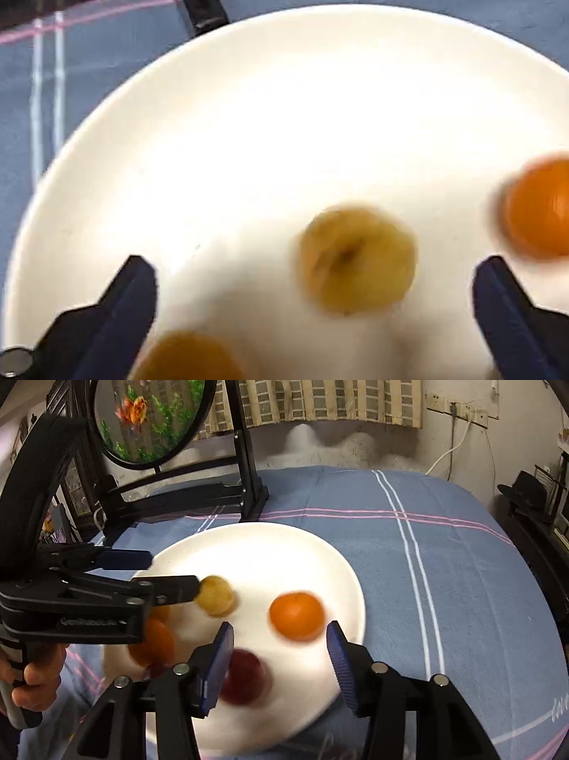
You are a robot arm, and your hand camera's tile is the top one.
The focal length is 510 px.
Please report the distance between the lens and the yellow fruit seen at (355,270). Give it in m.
0.151 m, roughly.
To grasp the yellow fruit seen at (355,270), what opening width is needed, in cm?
3.9 cm, roughly.
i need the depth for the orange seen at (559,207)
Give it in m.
It's roughly 0.165 m from the lens.
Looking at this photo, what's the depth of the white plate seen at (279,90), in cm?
21.5 cm, roughly.
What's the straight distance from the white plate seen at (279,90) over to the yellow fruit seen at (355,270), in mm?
The distance is about 91 mm.
